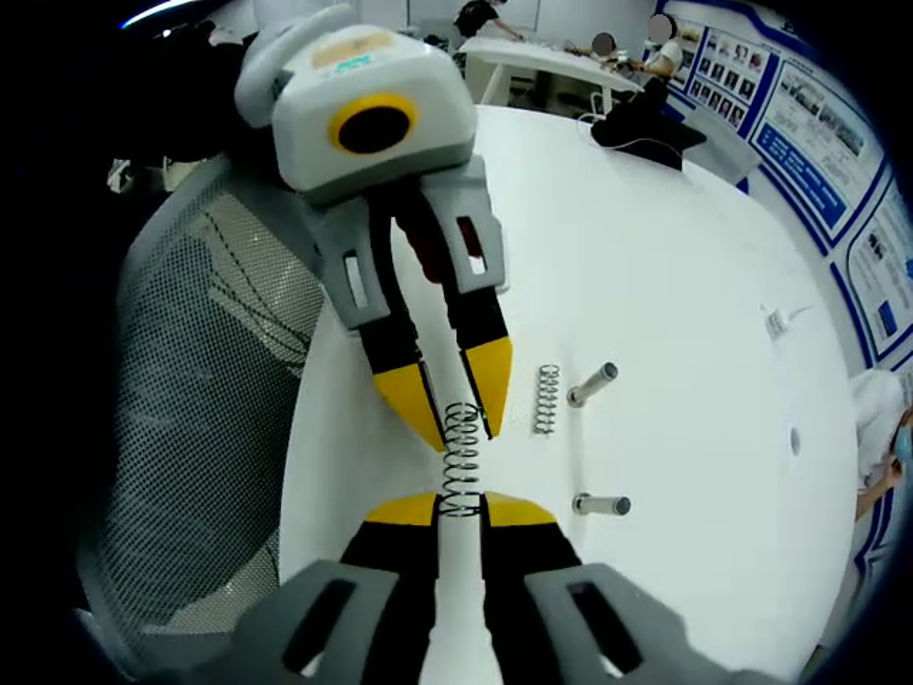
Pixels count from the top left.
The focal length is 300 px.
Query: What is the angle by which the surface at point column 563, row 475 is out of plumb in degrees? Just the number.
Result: 90
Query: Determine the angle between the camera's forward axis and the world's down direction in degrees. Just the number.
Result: 27
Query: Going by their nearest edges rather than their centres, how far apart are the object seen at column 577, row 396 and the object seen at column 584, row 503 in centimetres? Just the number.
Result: 6.6
